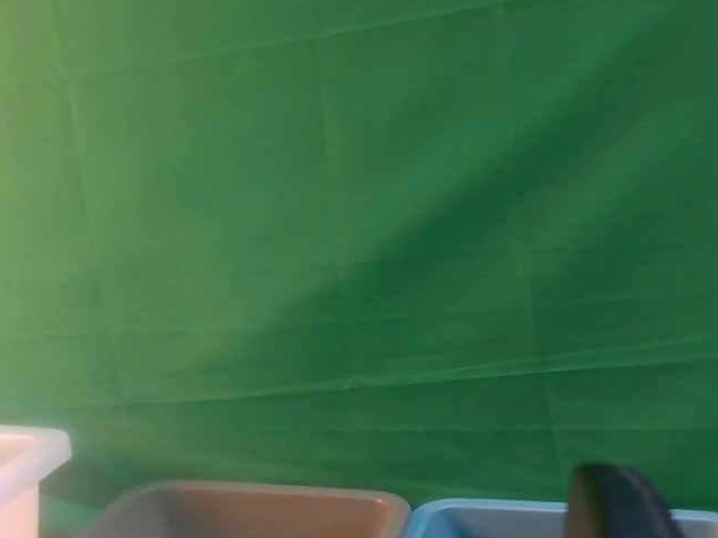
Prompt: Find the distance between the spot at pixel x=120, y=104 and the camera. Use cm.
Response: 72.4 cm

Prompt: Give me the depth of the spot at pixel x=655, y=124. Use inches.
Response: 25.9 in

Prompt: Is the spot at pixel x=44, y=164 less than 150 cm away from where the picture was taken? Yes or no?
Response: yes

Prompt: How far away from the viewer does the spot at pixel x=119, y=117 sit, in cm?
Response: 72.6 cm

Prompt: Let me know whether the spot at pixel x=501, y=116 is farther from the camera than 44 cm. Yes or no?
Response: yes

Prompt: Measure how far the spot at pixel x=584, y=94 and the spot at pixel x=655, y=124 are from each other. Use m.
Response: 0.049 m

